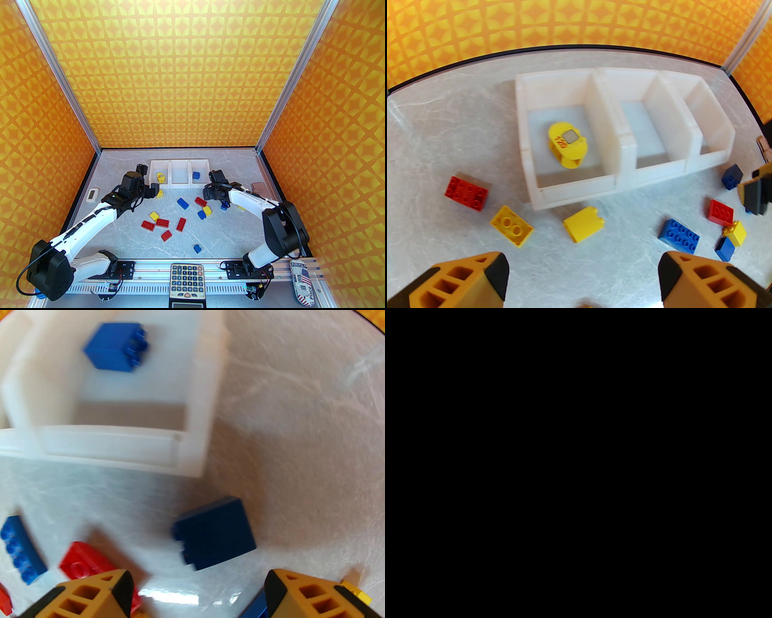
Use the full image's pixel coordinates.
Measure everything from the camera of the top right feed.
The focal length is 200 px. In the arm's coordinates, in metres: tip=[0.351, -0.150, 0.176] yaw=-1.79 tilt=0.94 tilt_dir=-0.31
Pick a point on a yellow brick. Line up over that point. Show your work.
Yellow brick: pixel (584, 224)
Spot straight below the gripper: (553, 254)
Offset right in the picture: about 0.034 m
Offset up in the picture: about 0.035 m
Picture right, in the arm's axes = (cos(yaw), sin(yaw)) = (cos(-1.79), sin(-1.79)) = (-0.217, -0.976)
Picture up, in the arm's axes = (-sin(yaw), cos(yaw)) = (0.976, -0.217)
Move = offset right * picture right + offset up * picture up = 0.034 * (-0.217, -0.976) + 0.035 * (0.976, -0.217) = (0.027, -0.041) m
Target = tip + move = (0.351, -0.150) + (0.027, -0.041) = (0.378, -0.191) m
Distance to move = sqrt(0.027^2 + (-0.041)^2) = 0.049 m
Lined up before moving (within 0.02 m)? 0.049 >= 0.02, so no
